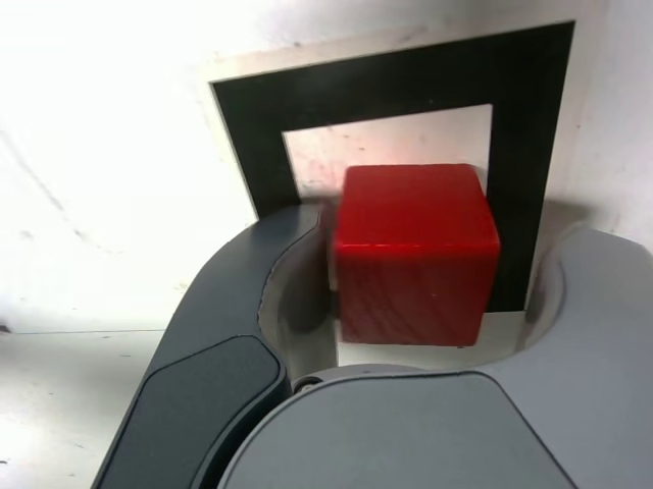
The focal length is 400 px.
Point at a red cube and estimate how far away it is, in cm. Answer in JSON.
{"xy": [413, 250], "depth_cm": 9.6}
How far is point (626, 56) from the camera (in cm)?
10.0
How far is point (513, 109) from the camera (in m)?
0.111
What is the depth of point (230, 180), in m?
0.137
